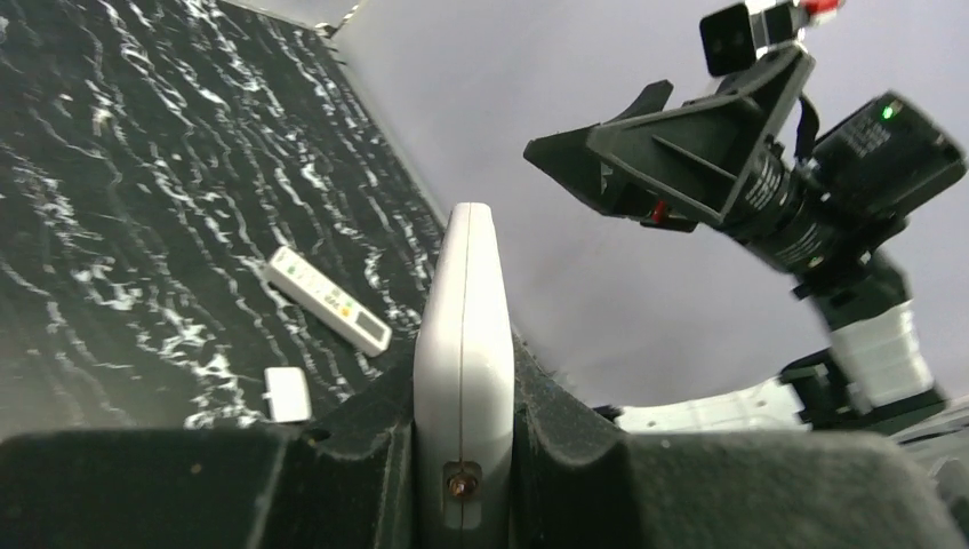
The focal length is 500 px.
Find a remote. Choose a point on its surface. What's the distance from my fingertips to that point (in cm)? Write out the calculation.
Where the fingertips would meet: at (467, 338), depth ≈ 14.9 cm
Remote: at (290, 273), depth ≈ 48.6 cm
Forward = object depth - fingertip depth = 48.6 - 14.9 = 33.7 cm
Right of the fingertips ≈ -18.0 cm
Down from the fingertips ≈ -2.3 cm
Total distance = √(forward² + right² + down²) = √(33.7² + (-18.0)² + (-2.3)²) = 38.3 cm
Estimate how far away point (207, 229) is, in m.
0.458
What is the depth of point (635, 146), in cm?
24.8
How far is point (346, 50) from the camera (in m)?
0.929
